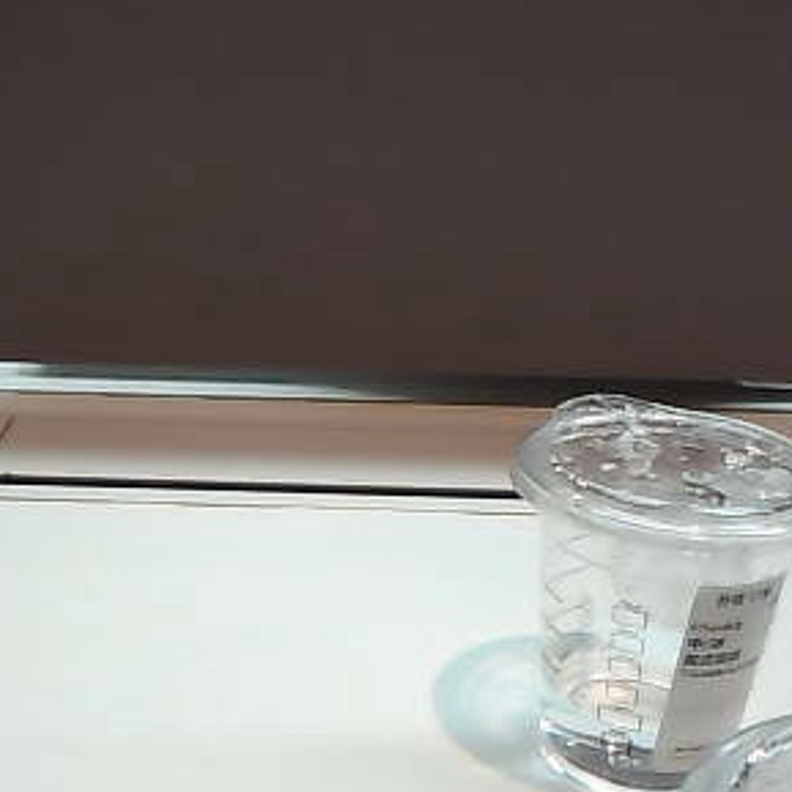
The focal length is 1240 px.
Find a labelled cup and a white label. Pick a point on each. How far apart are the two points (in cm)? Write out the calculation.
Labelled cup: at (681, 513), depth ≈ 35.5 cm
White label: at (727, 615), depth ≈ 36.7 cm
Difference across the image ≈ 3.5 cm
Depth difference = 36.7 − 35.5 = 1.2 cm
Total distance = √(difference across the image² + depth difference²) = √(3.5² + 1.2²) = 3.7 cm
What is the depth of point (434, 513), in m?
0.613
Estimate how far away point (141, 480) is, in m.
0.640
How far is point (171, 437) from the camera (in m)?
0.699
